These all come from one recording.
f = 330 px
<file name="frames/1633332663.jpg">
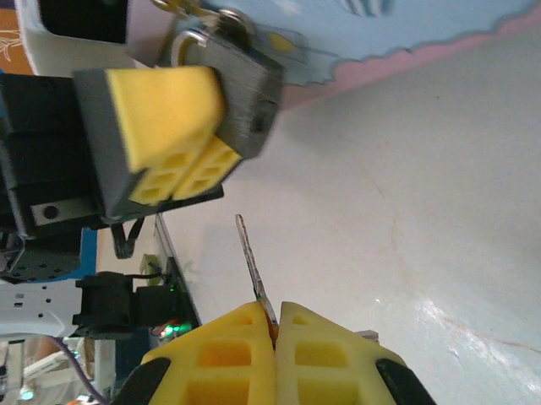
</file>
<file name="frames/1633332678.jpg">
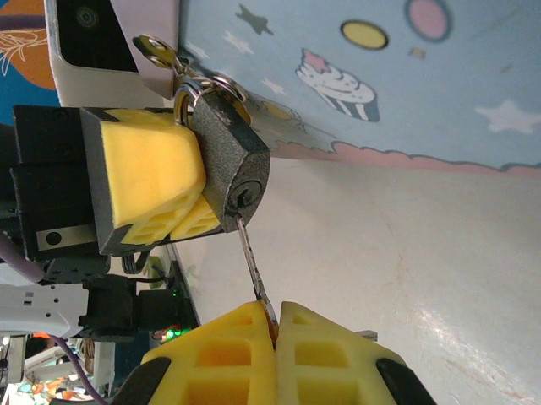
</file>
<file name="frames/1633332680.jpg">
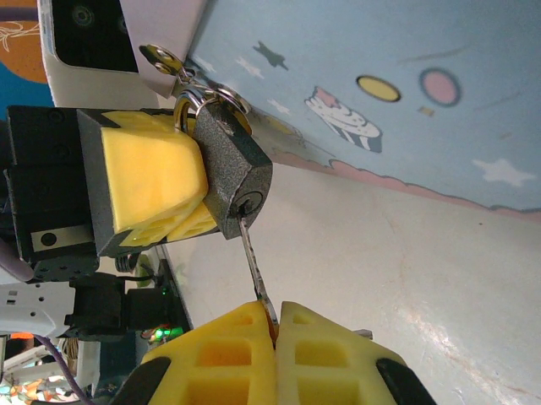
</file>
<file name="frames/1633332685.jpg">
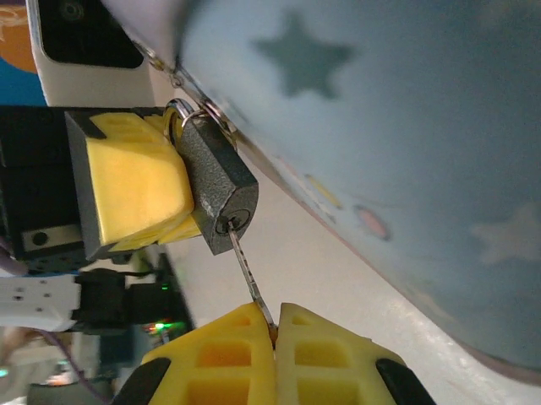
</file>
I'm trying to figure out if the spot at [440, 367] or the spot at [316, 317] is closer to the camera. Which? the spot at [316, 317]
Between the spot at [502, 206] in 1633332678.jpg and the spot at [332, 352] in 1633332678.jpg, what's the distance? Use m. 0.089 m
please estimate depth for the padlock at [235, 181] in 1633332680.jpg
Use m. 0.097 m
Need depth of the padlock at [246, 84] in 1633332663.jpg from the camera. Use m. 0.098 m
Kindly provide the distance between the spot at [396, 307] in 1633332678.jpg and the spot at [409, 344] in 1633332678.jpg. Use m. 0.016 m
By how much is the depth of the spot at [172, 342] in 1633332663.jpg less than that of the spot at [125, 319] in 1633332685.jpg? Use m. 0.409 m
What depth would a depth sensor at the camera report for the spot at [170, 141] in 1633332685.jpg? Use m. 0.115 m
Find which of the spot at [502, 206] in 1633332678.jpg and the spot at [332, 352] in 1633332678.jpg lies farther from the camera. the spot at [502, 206] in 1633332678.jpg
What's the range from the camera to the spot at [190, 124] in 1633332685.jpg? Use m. 0.108 m
